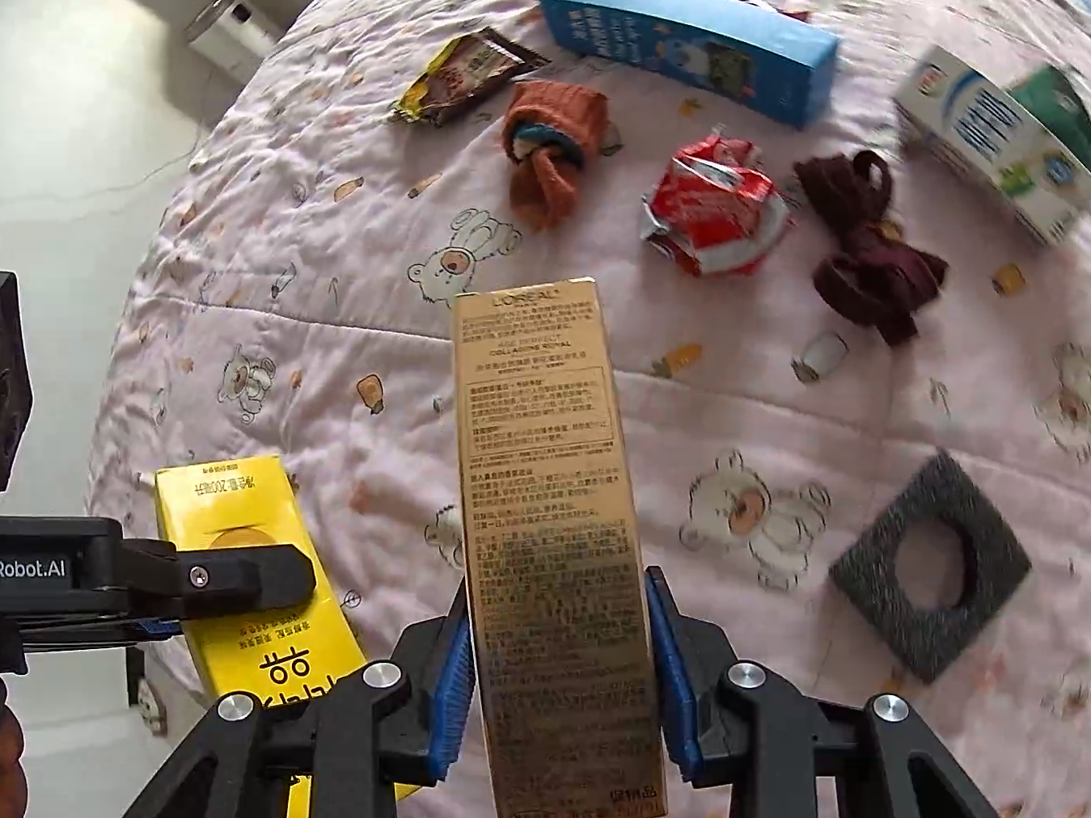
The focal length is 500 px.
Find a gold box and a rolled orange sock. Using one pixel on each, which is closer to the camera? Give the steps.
Gold box: pixel (553, 531), depth ~ 9.7 cm
Rolled orange sock: pixel (553, 147), depth ~ 19.9 cm
Compare the depths: 9.7 < 19.9
Closer: gold box
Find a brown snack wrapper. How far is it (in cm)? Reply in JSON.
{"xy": [464, 78], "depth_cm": 24.8}
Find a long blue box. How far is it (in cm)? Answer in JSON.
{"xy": [691, 50], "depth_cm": 19.0}
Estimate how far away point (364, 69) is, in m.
0.305
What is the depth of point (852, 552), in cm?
15.8
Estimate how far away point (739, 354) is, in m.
0.195
